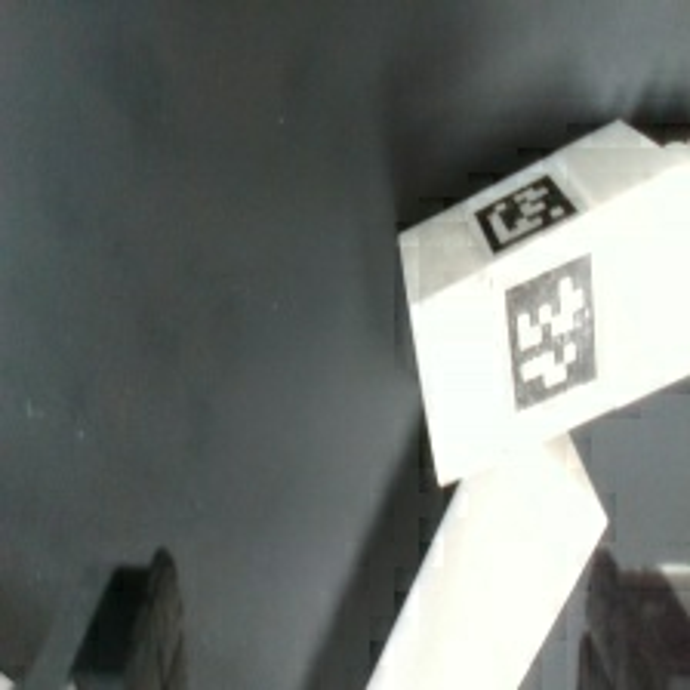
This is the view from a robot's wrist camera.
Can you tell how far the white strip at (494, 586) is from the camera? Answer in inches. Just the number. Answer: 5.4
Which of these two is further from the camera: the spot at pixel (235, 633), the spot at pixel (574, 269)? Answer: spot at pixel (235, 633)
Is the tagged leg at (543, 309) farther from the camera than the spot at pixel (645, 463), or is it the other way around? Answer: spot at pixel (645, 463)
